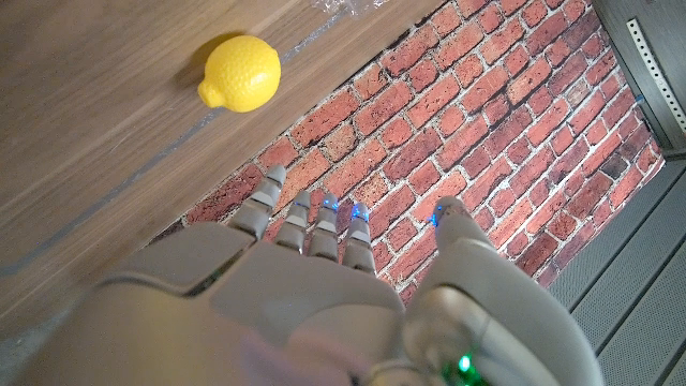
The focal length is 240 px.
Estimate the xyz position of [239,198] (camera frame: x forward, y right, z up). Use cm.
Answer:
(55.6, -25.1, 0.5)

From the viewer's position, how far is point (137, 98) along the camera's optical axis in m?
0.211

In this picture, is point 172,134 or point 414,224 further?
point 414,224

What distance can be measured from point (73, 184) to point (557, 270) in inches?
41.78

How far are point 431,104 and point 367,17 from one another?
320mm

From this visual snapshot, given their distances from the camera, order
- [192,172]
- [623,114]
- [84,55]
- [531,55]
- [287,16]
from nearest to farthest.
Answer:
1. [84,55]
2. [287,16]
3. [192,172]
4. [531,55]
5. [623,114]

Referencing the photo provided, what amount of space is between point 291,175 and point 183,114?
31.4 centimetres

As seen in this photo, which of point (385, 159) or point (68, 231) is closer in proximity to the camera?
point (68, 231)

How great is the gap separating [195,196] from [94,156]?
11.32 inches

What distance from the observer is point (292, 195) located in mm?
578

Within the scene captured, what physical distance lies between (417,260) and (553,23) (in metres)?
0.813

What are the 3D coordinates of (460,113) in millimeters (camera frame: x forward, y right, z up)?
(674, 320, 231)

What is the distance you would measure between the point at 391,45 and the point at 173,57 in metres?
0.576

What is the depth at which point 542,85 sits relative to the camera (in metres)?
0.738

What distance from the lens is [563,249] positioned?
2.418 ft

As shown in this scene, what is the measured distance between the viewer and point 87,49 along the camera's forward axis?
155 mm

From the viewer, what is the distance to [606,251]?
1.378m

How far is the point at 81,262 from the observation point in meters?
0.380

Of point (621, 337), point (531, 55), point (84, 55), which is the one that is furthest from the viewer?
point (621, 337)

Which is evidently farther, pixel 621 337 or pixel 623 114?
pixel 621 337

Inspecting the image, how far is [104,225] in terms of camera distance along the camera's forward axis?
0.341m

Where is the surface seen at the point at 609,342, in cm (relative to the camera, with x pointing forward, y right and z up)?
(120.3, 132.1, -65.8)

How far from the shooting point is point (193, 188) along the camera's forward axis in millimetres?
464
